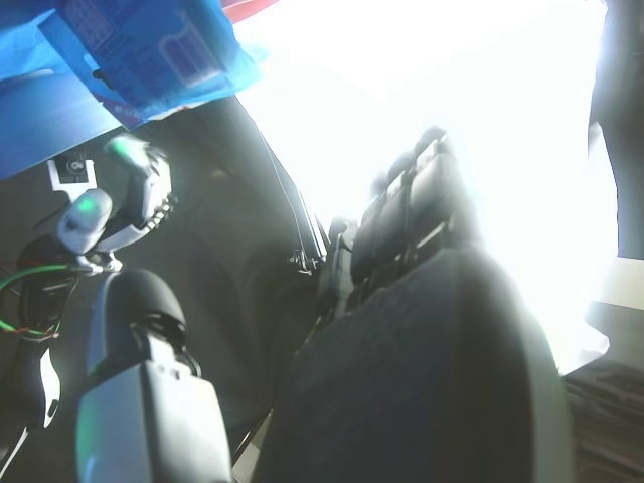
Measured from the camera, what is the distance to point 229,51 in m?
0.140

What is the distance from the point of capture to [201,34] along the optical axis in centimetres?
13.6

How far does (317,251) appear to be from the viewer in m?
0.758

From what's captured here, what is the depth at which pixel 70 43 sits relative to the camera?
7.66 inches

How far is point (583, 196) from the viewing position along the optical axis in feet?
1.460
